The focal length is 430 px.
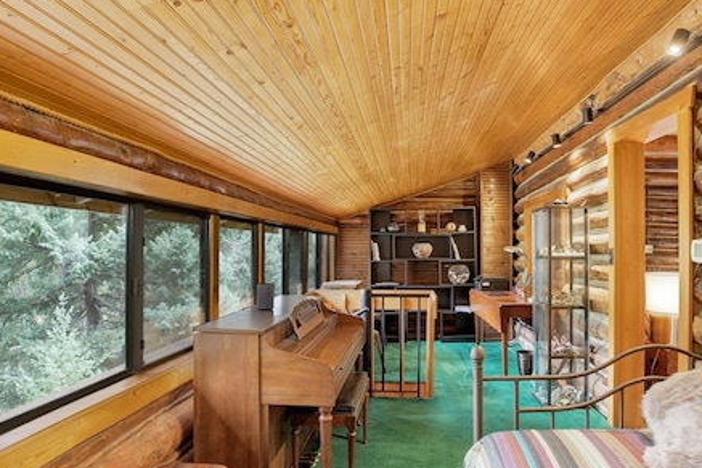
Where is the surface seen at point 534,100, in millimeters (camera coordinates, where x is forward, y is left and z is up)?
(3760, -1650, 1190)

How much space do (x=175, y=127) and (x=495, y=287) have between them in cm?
471

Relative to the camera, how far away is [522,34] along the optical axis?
2.31 metres

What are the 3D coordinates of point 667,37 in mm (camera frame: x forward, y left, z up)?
(2654, -2047, 1263)

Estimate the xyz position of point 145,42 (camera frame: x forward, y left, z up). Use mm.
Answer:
(1434, 645, 605)

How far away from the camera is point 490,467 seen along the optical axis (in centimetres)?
150

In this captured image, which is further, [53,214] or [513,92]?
[513,92]

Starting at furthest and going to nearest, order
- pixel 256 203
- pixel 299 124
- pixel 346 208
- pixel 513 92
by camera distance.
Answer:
pixel 346 208 > pixel 256 203 > pixel 513 92 > pixel 299 124

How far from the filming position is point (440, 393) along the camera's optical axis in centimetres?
439

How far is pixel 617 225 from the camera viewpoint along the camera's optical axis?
3207 mm

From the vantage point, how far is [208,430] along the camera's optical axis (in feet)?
7.74

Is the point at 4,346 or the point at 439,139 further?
the point at 439,139

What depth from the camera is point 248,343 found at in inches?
91.2

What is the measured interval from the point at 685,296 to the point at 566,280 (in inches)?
53.7

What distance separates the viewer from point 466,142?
15.5ft

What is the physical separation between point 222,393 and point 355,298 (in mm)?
2952

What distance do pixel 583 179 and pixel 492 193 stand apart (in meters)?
3.04

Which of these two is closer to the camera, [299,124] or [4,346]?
[4,346]

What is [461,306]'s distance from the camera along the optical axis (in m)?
7.30

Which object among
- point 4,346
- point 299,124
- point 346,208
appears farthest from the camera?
point 346,208

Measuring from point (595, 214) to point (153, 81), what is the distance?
3661mm

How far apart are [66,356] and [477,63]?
8.65 ft

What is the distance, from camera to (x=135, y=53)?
1479 millimetres
